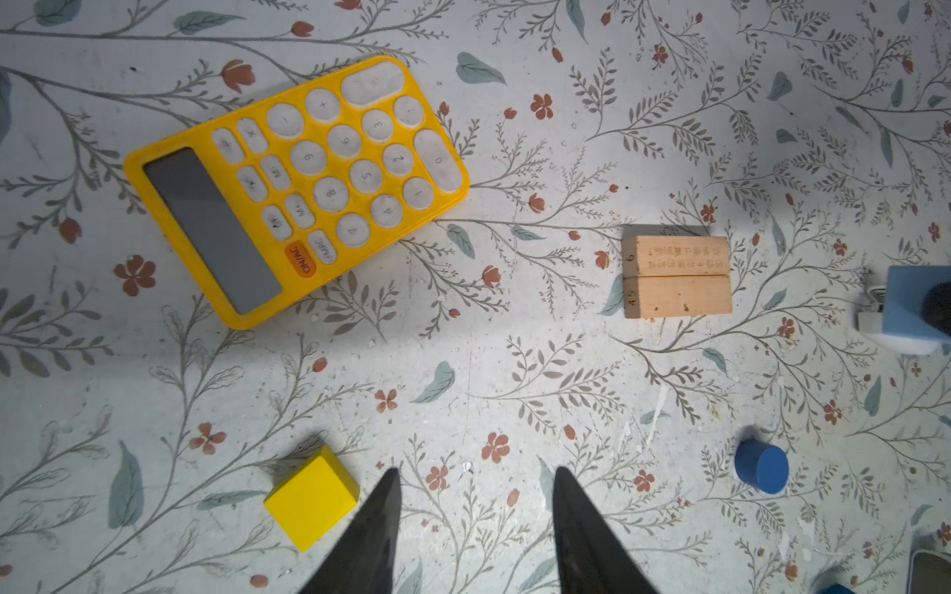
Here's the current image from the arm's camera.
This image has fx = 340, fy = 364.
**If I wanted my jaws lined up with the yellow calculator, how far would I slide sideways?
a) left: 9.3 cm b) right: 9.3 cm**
a

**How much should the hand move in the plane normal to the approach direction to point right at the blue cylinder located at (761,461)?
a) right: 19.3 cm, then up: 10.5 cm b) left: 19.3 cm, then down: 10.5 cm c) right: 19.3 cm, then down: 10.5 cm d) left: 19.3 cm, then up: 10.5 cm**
c

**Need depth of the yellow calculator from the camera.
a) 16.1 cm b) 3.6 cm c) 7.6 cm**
a

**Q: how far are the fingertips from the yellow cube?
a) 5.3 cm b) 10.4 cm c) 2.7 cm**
b

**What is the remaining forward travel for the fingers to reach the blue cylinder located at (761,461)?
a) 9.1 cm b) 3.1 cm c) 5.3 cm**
a

